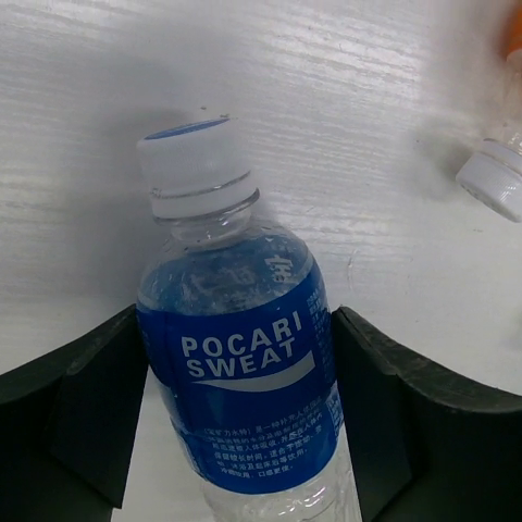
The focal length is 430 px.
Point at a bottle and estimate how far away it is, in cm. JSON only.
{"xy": [233, 314], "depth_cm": 11.1}
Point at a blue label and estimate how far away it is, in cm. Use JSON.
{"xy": [248, 377], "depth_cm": 11.7}
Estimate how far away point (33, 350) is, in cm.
16.6
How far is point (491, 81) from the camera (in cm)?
16.4
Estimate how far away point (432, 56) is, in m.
0.154
